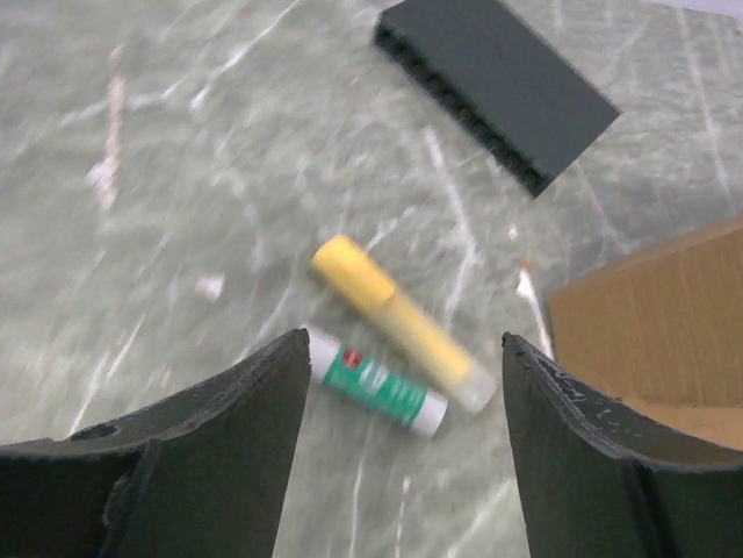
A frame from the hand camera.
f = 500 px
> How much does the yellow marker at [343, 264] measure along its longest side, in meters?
0.117 m.
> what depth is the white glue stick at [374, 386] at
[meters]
0.236 m.
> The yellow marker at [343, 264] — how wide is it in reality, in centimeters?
2.1 cm.
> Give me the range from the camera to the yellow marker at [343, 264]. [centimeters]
25.7 cm.
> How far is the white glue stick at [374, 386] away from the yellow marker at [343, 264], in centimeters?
6.4 cm.
